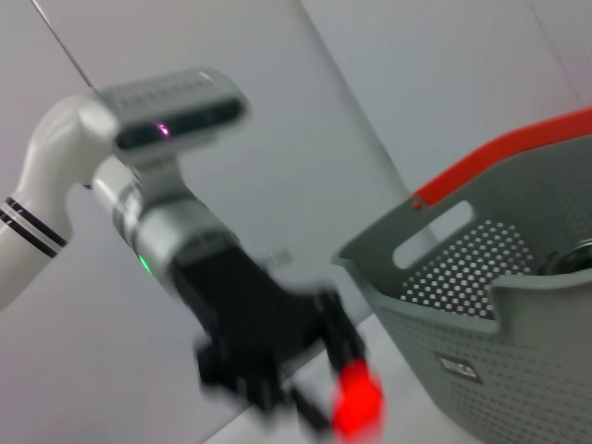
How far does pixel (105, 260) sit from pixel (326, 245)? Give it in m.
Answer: It's about 0.332 metres.
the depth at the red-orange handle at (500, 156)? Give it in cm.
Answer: Looks like 61.4 centimetres.
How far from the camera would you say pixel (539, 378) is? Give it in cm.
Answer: 33.9 centimetres.
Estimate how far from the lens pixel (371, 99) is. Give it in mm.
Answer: 881 millimetres, roughly.
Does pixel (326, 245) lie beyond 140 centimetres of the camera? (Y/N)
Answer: N
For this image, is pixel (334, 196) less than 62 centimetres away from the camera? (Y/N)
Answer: N
